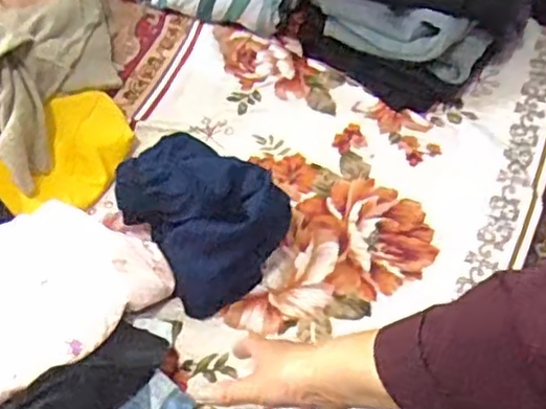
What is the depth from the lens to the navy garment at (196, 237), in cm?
76.3
